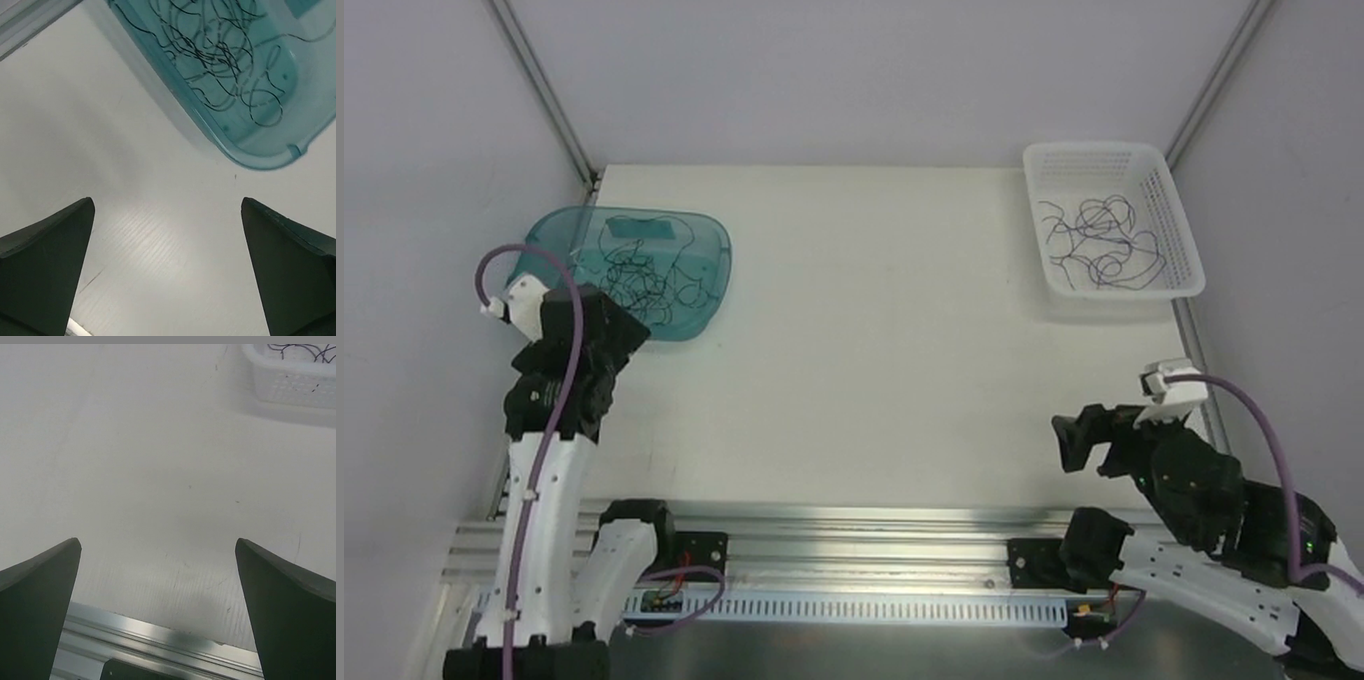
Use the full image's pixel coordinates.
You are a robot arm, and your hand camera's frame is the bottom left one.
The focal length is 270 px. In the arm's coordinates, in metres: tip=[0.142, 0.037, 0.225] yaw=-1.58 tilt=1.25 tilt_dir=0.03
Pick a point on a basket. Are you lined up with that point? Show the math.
Basket: pixel (325, 385)
Going straight down, the gripper lands at: (175, 588)
Gap right in the image ≈ 0.205 m
Gap up in the image ≈ 0.247 m
Image right, in the arm's axes = (cos(yaw), sin(yaw)) = (cos(-1.58), sin(-1.58)) = (-0.009, -1.000)
Image up, in the arm's axes = (-sin(yaw), cos(yaw)) = (1.000, -0.009)
Move = gap right × image right + gap up × image up = 0.205 × (-0.009, -1.000) + 0.247 × (1.000, -0.009) = (0.245, -0.207) m
New position = tip + move = (0.142, 0.037) + (0.245, -0.207) = (0.387, -0.170) m
Length of the move = √(0.245² + (-0.207)²) = 0.321 m
Lined up (within 0.02 m)? 0.321 ≥ 0.02, so no
